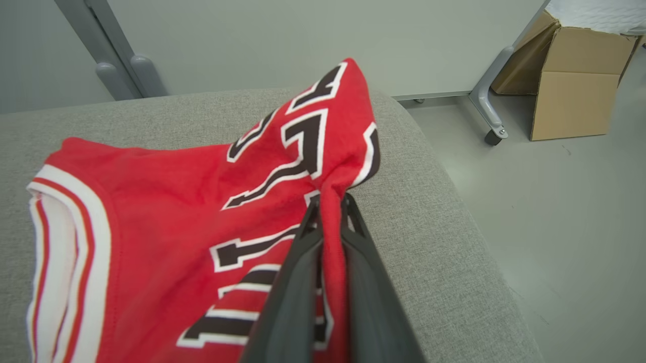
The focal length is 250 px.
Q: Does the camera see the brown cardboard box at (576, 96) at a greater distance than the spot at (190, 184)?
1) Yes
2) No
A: 1) Yes
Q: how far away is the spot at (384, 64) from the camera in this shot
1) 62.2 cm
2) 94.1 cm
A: 1) 62.2 cm
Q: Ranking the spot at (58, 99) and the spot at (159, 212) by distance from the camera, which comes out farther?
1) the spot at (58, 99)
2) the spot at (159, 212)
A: 1) the spot at (58, 99)
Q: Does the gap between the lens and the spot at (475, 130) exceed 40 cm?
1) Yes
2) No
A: 1) Yes
